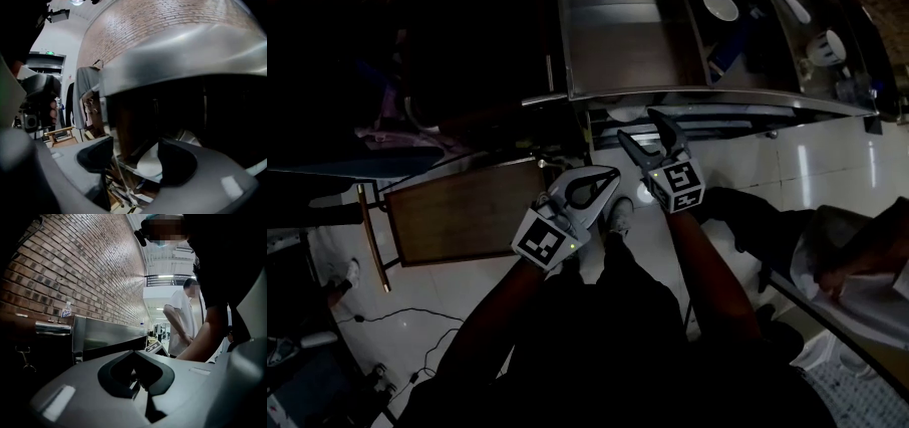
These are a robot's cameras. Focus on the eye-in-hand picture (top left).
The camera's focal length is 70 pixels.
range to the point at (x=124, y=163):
17 centimeters.
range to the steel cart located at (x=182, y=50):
5 centimeters.
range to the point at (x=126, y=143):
19 centimeters.
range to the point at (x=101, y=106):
17 centimeters.
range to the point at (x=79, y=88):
43 centimeters.
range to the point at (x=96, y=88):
20 centimeters.
